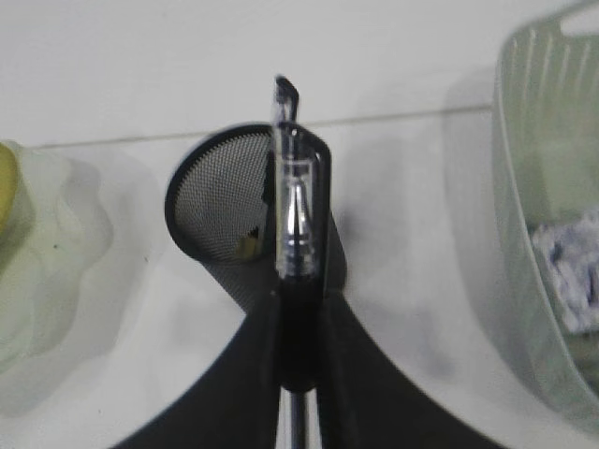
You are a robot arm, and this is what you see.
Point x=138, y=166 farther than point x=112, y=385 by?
9.4cm.

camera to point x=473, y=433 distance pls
6.2cm.

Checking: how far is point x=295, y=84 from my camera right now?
40.2cm.

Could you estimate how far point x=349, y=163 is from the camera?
34.9cm.

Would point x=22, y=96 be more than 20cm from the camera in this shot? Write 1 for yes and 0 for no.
1

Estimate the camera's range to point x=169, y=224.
23.1cm.

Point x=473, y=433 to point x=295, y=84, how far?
36.8cm.

